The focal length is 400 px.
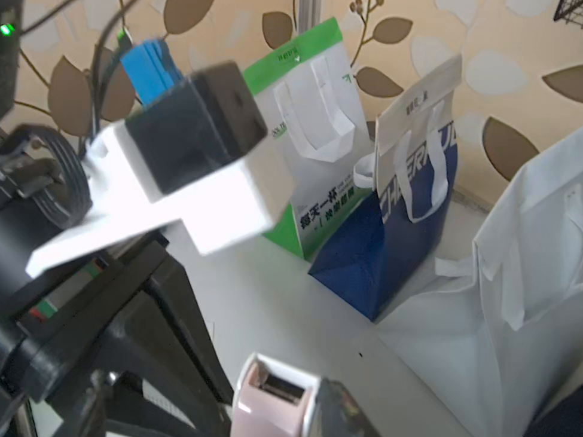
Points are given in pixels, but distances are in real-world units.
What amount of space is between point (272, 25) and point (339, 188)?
383mm

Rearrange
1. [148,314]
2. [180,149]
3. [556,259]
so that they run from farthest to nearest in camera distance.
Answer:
[556,259]
[148,314]
[180,149]

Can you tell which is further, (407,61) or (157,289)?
(407,61)

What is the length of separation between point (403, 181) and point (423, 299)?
0.125 metres

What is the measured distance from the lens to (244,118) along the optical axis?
116mm

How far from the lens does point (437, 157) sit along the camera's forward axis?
0.551 meters

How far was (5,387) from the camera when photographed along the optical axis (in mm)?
132

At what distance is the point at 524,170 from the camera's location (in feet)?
1.359

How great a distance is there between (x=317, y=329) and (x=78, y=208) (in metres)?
0.469

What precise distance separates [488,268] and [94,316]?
0.312 meters

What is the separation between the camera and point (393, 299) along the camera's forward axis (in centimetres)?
59.2

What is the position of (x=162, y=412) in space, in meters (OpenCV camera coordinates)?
(-0.056, 0.077, 0.171)

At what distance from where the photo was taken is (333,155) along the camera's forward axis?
57.4 cm

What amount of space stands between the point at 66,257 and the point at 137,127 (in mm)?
54

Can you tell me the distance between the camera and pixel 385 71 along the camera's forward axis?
78.1 centimetres

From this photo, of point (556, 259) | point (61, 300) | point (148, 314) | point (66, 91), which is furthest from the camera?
point (66, 91)

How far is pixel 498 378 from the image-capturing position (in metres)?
0.422

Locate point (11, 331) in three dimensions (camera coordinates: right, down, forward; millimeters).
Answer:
(-100, 38, 130)

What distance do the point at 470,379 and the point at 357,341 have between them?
12.9cm

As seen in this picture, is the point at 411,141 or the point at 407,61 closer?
the point at 411,141

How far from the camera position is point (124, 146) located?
112mm

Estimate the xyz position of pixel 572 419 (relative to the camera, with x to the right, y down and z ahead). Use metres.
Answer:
(0.244, 0.166, 0.440)

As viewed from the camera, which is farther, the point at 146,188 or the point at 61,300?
the point at 61,300
